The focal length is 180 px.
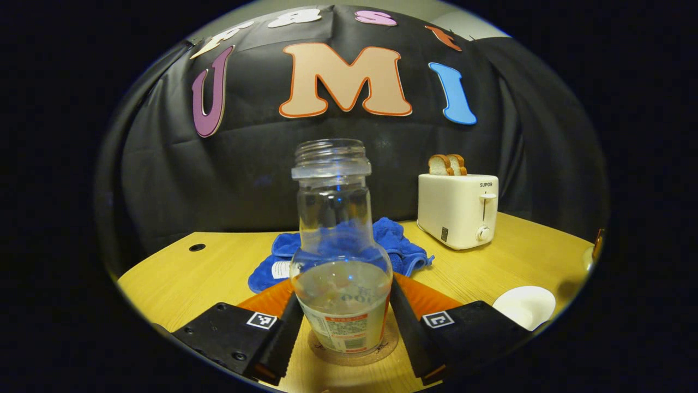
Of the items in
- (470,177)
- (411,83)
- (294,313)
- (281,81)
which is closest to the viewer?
(294,313)

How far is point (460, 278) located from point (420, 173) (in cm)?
32.5

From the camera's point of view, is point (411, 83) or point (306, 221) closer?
point (306, 221)

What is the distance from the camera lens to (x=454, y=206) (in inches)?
10.58

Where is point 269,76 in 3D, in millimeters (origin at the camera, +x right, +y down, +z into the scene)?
(-215, -372, 315)

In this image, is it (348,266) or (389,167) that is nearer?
(348,266)

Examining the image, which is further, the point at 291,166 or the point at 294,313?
the point at 291,166

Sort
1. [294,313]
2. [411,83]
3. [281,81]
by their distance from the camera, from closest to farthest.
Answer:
[294,313], [281,81], [411,83]

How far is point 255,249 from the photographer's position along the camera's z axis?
1.114 feet

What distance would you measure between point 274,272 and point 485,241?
1.243 ft

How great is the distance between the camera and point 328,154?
79mm

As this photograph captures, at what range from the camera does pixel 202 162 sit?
35.9 cm

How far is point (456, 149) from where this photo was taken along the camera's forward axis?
1.414ft

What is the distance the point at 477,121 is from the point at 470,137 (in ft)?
0.28

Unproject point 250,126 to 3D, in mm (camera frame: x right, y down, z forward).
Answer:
(-251, -210, 354)

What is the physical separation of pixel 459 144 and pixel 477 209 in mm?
299

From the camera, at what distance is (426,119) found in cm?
40.5

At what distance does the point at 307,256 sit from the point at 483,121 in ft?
2.23

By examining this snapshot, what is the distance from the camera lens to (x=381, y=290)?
90 mm

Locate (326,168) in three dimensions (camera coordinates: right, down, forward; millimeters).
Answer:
(-11, -16, 79)

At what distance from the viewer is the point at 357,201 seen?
0.08 metres

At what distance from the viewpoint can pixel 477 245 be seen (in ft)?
0.85

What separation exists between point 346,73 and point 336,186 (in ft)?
1.47
